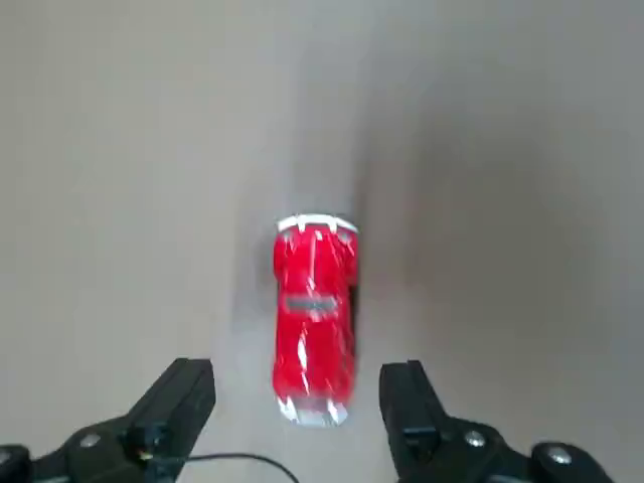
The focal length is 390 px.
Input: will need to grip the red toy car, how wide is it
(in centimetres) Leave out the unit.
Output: 3.9
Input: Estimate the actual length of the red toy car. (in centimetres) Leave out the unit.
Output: 11.6
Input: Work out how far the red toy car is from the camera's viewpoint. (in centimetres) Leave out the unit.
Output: 19.6
